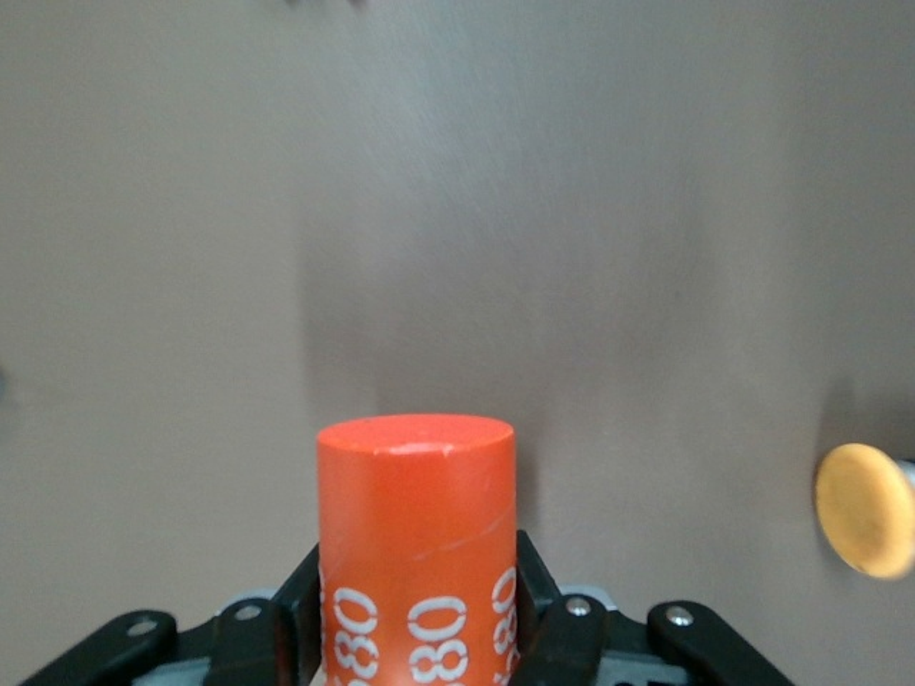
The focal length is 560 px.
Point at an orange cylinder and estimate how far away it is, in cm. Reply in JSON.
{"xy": [415, 486], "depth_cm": 10.5}
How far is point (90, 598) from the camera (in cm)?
20.7
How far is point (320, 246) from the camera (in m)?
0.19
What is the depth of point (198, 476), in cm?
20.2
